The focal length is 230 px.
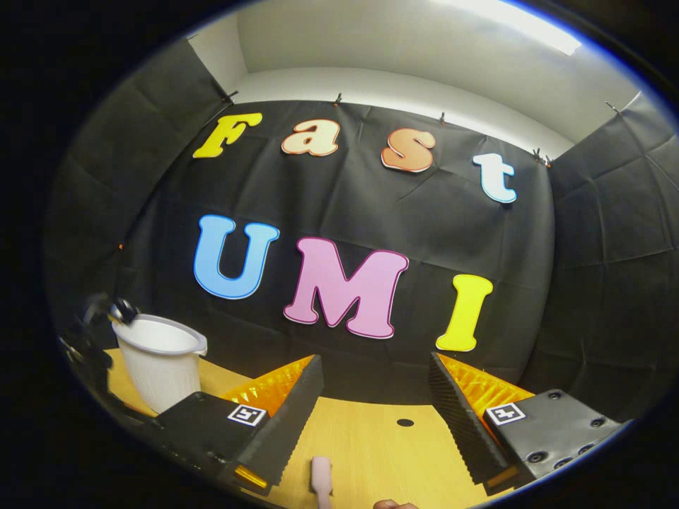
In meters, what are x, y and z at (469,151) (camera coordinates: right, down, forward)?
(0.540, -0.515, 0.763)

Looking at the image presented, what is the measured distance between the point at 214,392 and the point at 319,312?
1.463 feet

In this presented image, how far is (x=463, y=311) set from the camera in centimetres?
63.0

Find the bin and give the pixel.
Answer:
(160, 360)

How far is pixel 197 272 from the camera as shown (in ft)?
2.293

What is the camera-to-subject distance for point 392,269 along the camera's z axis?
0.667 metres

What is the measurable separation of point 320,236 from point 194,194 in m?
0.566

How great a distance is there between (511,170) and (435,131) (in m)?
0.398

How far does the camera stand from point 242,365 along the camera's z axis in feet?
2.133

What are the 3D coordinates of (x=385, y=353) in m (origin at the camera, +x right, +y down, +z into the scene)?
(0.134, 0.349, 0.627)

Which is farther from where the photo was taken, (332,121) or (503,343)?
(332,121)

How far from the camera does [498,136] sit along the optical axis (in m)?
0.843

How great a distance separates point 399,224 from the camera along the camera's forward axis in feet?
2.289

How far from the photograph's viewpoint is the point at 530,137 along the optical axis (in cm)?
84.0

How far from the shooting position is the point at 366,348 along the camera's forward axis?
2.080 feet

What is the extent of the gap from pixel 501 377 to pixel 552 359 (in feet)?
0.737
